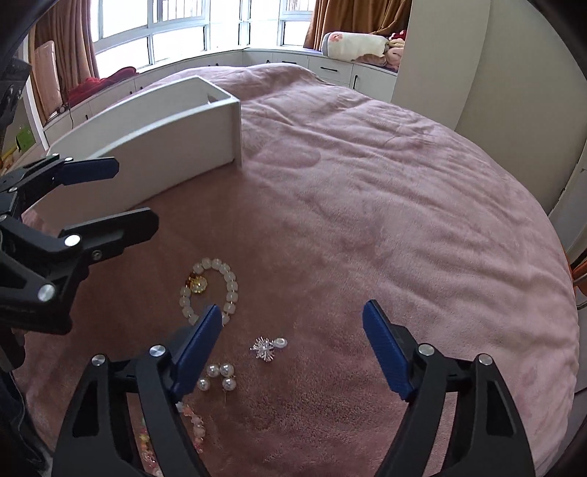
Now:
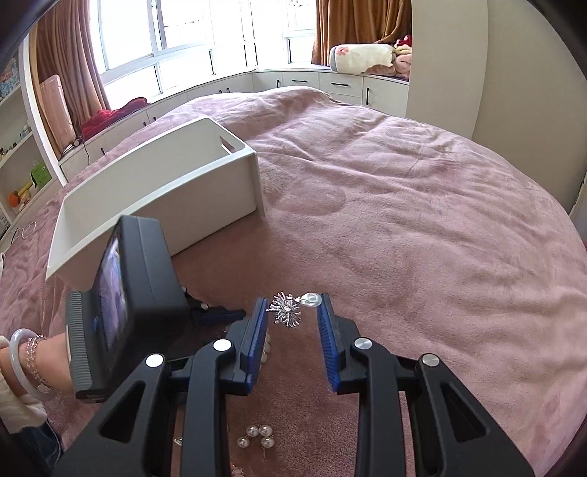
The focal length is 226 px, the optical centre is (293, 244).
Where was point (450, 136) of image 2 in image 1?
[430, 122]
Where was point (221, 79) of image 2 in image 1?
[211, 54]
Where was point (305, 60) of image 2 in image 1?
[298, 44]
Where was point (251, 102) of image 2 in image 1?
[239, 73]
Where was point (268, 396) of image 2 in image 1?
[230, 331]
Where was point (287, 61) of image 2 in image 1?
[280, 43]
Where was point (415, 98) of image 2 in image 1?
[401, 89]
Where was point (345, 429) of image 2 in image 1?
[311, 371]
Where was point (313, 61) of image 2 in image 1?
[305, 45]
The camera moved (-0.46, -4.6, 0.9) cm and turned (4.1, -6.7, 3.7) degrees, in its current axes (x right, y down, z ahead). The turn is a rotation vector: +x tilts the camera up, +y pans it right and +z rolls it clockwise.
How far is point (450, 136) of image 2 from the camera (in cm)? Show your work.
In image 1: (430, 122)
Lens distortion: too large to triangulate
Estimated depth ≈ 48.3 cm
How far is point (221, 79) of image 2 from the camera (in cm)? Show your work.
In image 1: (211, 54)
Lens distortion: too large to triangulate
Estimated depth ≈ 144.0 cm
